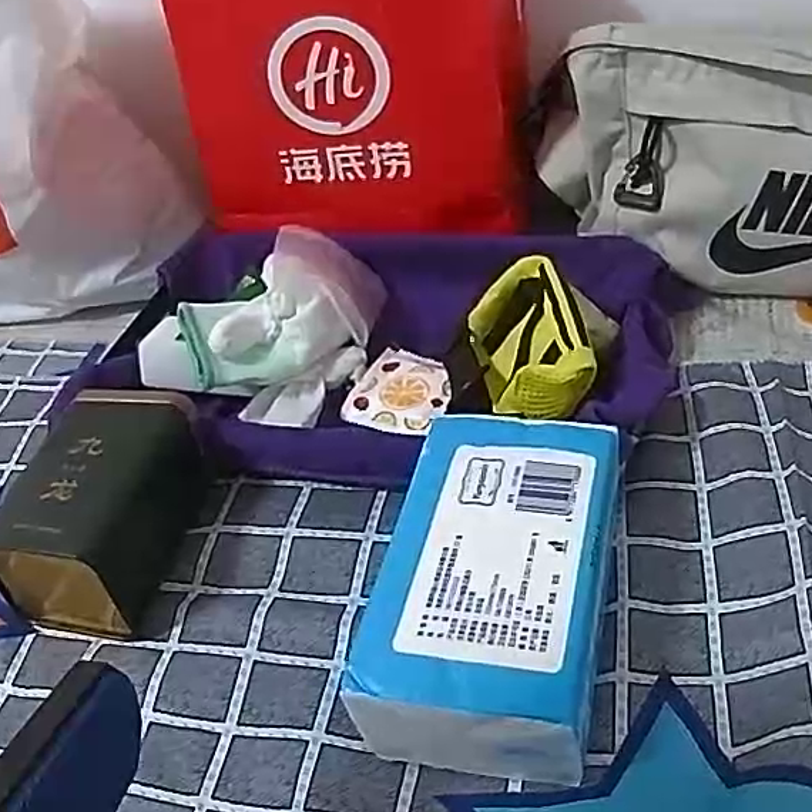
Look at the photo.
Where would the purple cloth tray at x=630, y=339 land, bottom or top, once the image is given a quarter-turn counterclockwise?

top

Dragging the purple cloth tray at x=630, y=339 to the right in the image: away from the centre or toward the centre?

away from the centre

If this photo were mirrored left to right, would the part of the dark green tin at x=96, y=510 end up on the right half?

yes

In 'the small fruit-print packet at x=398, y=392 is ___ the camera than the blue tissue pack', which phrase, farther from or closer to, would make the sentence wrong?

closer to

Which vertical edge of the picture, left or right, is nearest to the dark green tin at x=96, y=510?

left

